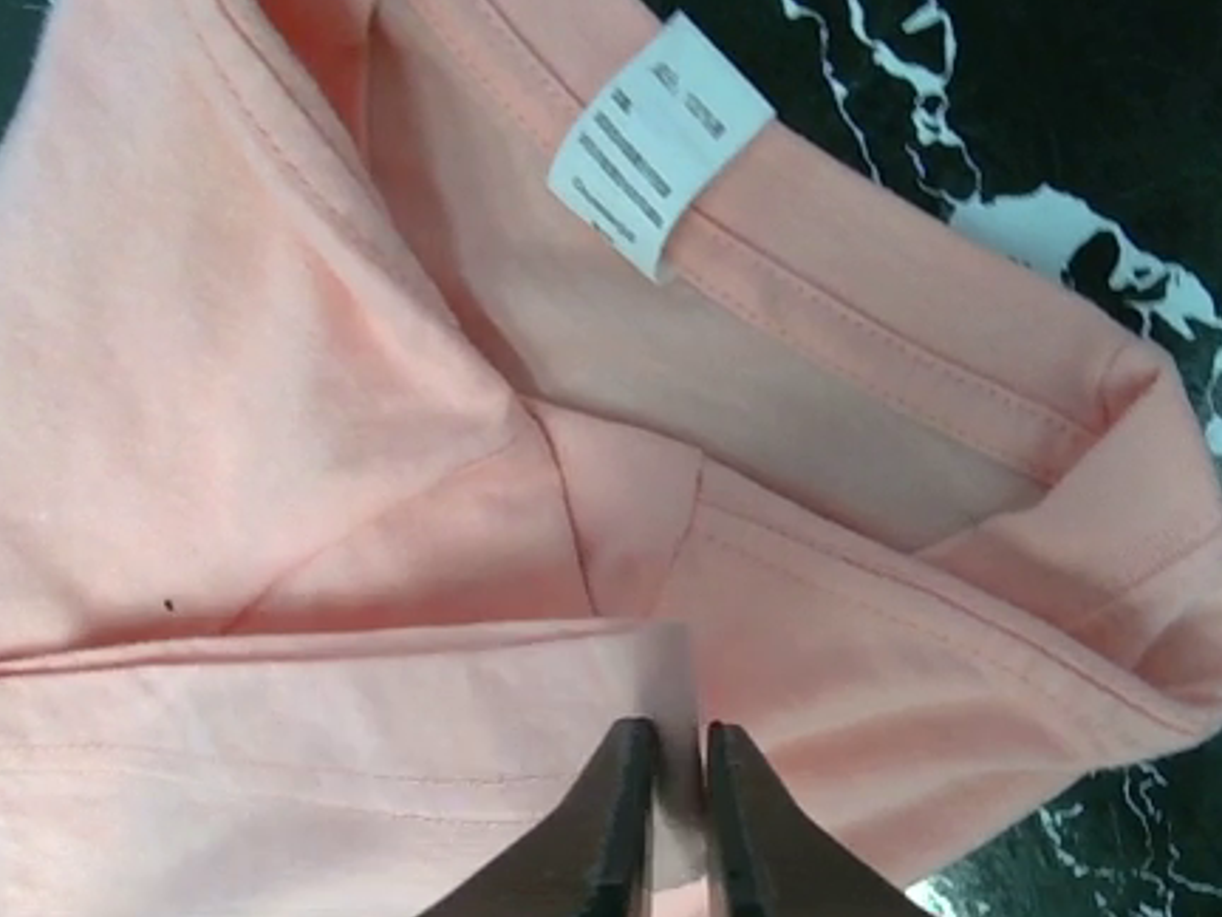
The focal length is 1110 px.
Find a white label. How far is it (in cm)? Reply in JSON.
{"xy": [674, 114], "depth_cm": 17.0}
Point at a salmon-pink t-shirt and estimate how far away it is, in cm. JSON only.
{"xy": [312, 488], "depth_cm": 20.0}
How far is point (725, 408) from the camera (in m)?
0.18
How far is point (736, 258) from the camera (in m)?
0.17
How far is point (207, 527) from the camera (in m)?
0.21
